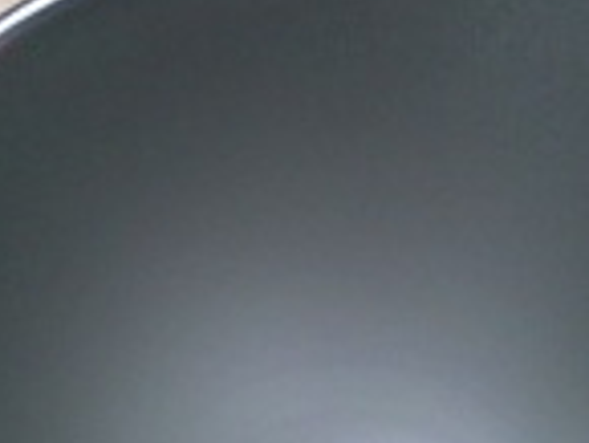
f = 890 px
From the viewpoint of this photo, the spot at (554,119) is 8.9 centimeters away.
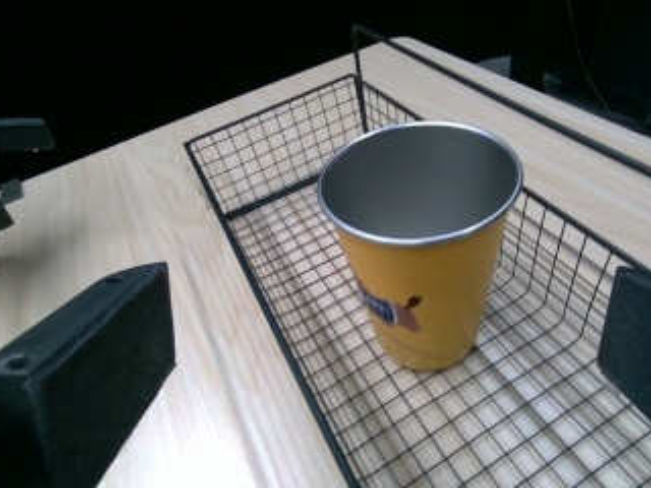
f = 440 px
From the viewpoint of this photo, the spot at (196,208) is 40.1 centimeters away.
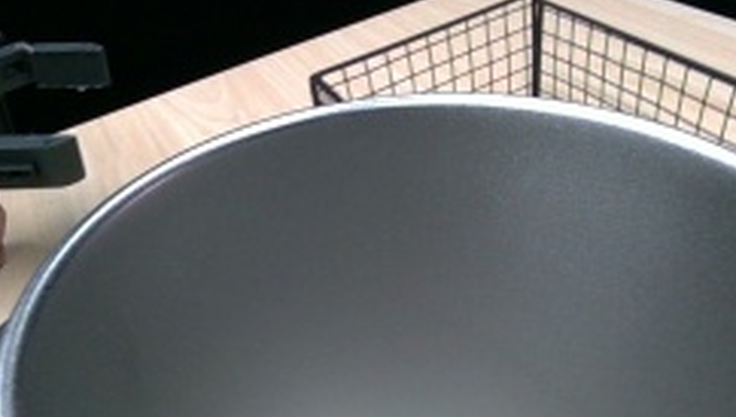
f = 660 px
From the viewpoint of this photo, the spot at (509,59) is 49.6 centimeters away.
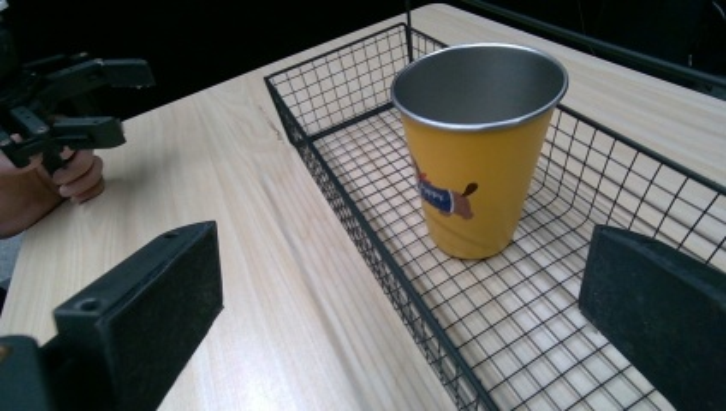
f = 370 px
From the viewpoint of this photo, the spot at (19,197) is 34.8 centimeters away.
